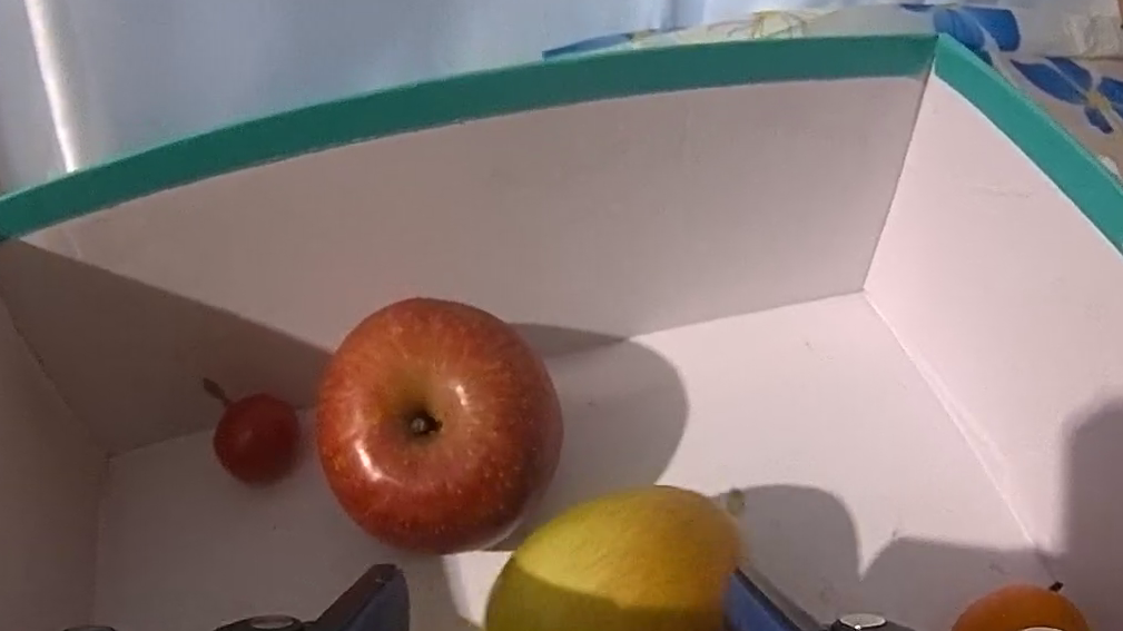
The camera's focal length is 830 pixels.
If a detector's box for the red apple located at (439, 407) landed squarely on the small orange located at (1002, 613), is the box displaced to the left or right of where it belongs?
[A] left
[B] right
-> [B] right
If a flashlight at the red apple located at (439, 407) were aimed straight at the small orange located at (1002, 613), which way across the photo would its beam point, right or left?
[A] right
[B] left
-> [A] right
If the image is covered over from the top downward, is the small orange located at (1002, 613) hidden before the red apple located at (439, 407)?
[A] yes
[B] no
-> [B] no
